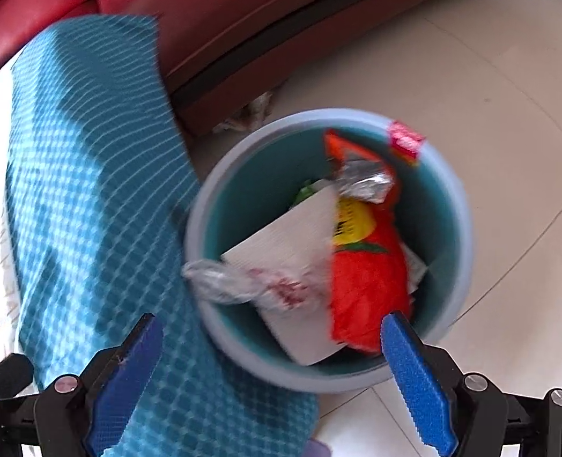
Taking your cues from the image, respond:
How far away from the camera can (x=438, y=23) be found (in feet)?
2.555

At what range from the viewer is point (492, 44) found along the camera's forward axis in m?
0.717

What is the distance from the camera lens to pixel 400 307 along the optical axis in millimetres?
258

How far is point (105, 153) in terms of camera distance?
249 mm

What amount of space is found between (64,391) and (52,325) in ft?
0.663

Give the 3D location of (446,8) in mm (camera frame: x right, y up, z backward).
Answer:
(539, 705, -789)

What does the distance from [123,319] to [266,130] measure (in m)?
0.198

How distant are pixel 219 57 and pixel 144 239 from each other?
0.460 meters

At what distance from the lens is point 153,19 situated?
1.441 ft

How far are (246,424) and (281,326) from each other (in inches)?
3.73

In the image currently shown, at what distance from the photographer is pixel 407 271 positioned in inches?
11.36

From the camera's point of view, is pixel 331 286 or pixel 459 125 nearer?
pixel 331 286

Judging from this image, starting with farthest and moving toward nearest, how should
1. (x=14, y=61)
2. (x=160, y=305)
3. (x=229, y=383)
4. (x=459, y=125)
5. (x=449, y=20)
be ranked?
(x=449, y=20) → (x=459, y=125) → (x=14, y=61) → (x=229, y=383) → (x=160, y=305)

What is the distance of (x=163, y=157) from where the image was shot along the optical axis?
1.115ft

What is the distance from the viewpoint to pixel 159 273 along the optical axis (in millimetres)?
224

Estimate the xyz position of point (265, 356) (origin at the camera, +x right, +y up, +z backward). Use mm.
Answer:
(-12, -100, -244)

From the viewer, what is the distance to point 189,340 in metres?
0.208

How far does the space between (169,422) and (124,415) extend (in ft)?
0.388

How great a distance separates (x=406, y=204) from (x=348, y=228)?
0.273 ft

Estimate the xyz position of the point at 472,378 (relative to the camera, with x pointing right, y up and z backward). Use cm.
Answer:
(5.1, -4.0, -7.0)

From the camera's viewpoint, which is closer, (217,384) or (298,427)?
(217,384)

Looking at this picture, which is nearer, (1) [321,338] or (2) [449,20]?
(1) [321,338]

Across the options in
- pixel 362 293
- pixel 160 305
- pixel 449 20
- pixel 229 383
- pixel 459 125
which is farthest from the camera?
pixel 449 20
